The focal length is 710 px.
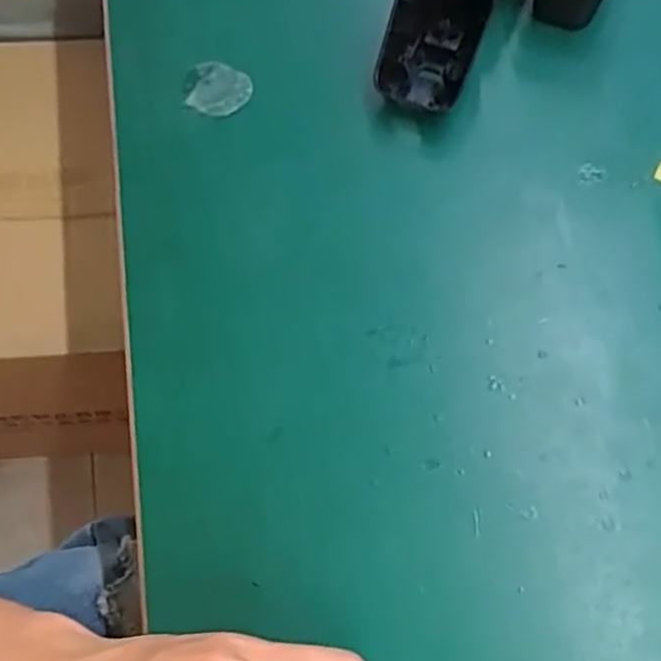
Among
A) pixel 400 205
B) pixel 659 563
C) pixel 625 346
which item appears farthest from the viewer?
pixel 400 205

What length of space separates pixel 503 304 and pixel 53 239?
0.554 meters

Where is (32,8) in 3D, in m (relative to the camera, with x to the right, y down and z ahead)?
(-0.309, -0.329, 0.804)

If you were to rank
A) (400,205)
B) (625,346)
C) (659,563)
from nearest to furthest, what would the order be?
(659,563), (625,346), (400,205)

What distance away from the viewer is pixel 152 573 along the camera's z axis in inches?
11.13

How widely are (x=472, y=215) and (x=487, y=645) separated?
191 millimetres

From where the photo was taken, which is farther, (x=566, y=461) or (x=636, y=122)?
(x=636, y=122)

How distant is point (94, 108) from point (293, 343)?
1.963 ft

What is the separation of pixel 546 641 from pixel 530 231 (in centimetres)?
18.1

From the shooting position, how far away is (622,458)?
289 mm

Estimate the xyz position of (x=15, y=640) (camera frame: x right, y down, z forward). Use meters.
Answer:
(-0.116, 0.115, 0.252)

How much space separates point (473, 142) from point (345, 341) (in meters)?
0.122

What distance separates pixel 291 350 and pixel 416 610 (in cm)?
12.3

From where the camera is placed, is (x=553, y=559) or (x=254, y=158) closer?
(x=553, y=559)

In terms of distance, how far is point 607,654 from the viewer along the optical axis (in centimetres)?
25.8

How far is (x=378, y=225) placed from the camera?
0.341 meters

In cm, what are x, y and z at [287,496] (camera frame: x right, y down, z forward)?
(-1.8, 7.1, 29.3)

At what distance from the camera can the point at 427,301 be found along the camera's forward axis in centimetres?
32.2

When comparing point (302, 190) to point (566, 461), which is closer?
point (566, 461)

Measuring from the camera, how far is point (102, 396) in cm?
78.0

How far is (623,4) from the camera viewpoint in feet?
1.249

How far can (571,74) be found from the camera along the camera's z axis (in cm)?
36.5

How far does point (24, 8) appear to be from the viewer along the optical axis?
0.805m
